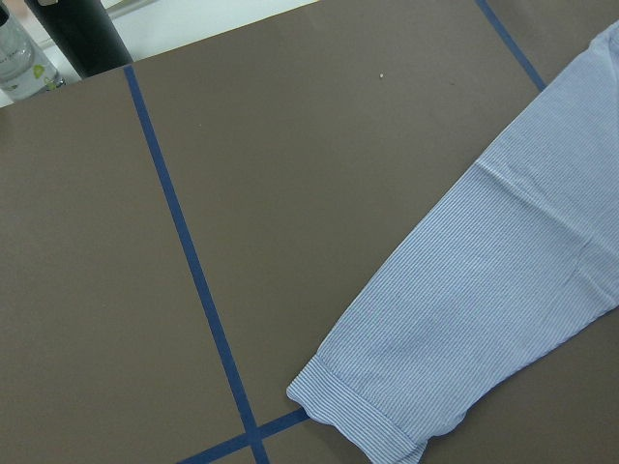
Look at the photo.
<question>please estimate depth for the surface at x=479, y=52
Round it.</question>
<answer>49 cm</answer>
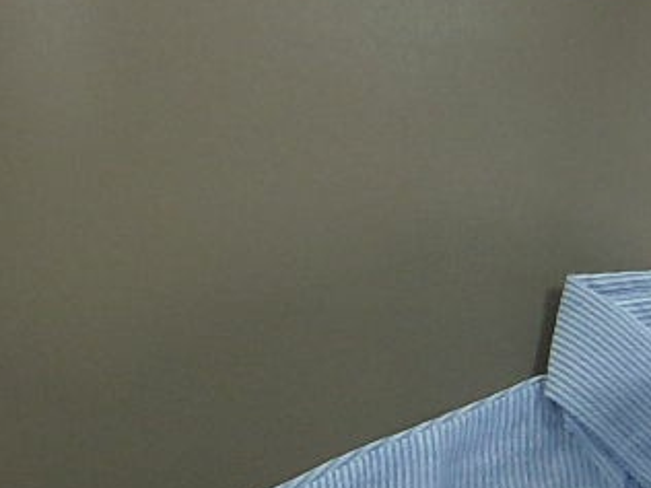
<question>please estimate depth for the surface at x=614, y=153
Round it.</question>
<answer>36 cm</answer>
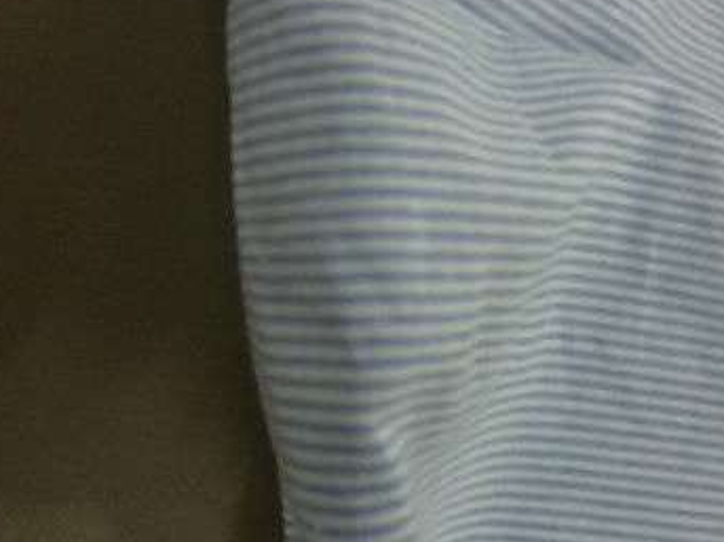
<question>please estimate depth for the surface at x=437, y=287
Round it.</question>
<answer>14 cm</answer>
